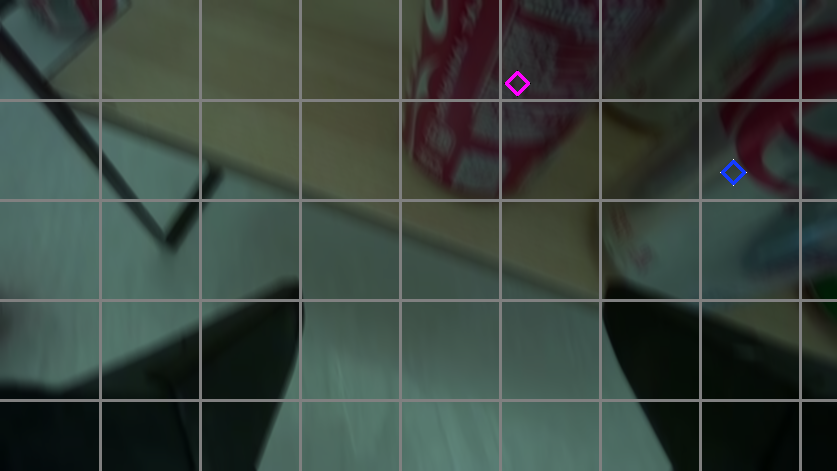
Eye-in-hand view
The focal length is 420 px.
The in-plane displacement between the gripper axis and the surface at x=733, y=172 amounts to 7.8cm right and 3.1cm up.
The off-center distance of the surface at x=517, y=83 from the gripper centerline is 1.8cm right.
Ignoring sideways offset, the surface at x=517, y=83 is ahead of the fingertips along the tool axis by 3.3cm.
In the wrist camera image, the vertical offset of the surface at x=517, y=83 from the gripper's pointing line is 5.4cm up.
